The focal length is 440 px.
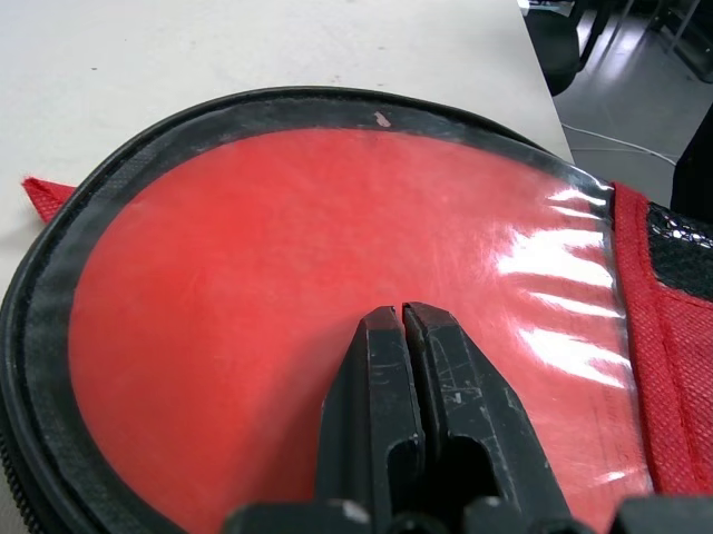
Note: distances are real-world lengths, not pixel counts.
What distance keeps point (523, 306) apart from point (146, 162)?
0.115 meters

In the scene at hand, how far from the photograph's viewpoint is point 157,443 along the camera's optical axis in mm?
84

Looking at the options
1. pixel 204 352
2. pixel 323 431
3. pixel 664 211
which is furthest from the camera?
pixel 664 211

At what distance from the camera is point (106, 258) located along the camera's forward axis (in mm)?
108

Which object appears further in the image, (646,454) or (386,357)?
(646,454)

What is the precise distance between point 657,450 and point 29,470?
0.130 m

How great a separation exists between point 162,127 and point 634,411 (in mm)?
152

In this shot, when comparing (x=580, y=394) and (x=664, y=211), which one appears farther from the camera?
(x=664, y=211)

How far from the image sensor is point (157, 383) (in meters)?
0.092

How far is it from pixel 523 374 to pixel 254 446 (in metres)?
0.065

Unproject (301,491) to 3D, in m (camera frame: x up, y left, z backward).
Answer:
(-0.043, 0.010, -0.083)

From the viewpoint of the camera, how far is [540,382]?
0.344 ft

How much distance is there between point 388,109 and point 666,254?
106 mm

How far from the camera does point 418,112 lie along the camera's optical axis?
0.171 m

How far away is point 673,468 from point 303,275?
0.325ft

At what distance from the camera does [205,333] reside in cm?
10.0

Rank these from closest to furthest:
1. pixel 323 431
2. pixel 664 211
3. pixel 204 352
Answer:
pixel 323 431, pixel 204 352, pixel 664 211

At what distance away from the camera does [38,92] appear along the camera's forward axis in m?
0.173

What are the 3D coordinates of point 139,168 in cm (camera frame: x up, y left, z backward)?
(2.8, 6.2, -12.6)

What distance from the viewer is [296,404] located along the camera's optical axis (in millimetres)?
93

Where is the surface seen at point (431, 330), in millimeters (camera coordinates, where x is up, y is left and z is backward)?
(-11, -13, -75)

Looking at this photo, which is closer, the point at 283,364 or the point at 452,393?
the point at 452,393

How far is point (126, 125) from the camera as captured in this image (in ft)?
0.551
